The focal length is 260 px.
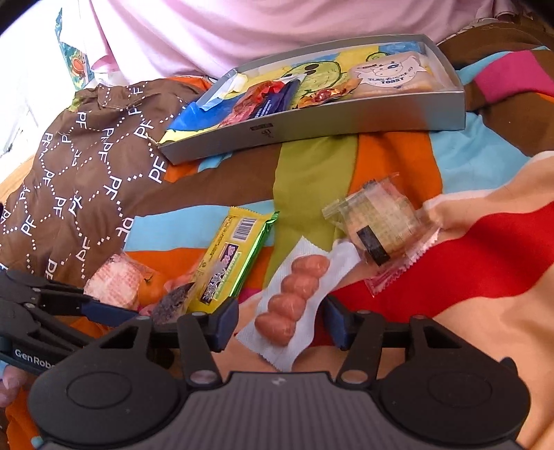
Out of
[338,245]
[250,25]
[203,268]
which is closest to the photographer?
[338,245]

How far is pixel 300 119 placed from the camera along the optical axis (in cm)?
20.4

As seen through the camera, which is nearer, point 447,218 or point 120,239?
point 447,218

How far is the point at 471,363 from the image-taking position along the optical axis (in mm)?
50

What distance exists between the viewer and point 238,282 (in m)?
0.185

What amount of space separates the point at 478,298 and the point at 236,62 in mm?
518

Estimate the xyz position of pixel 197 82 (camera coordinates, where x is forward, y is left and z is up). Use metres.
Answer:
(0.394, 0.153, 0.292)

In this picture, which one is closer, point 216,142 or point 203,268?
point 203,268

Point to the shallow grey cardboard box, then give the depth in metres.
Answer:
(346,118), 0.190 metres

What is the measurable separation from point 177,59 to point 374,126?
1.534 ft

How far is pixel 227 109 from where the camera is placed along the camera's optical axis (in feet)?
1.176

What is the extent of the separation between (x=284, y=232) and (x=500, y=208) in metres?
0.163

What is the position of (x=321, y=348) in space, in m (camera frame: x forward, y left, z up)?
(0.135, -0.024, -0.061)

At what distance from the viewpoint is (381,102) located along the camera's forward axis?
0.165 meters

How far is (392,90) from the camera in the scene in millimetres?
167

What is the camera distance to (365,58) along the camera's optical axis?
297 millimetres

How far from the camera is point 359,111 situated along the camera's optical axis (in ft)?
0.590

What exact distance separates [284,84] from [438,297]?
11.99 inches
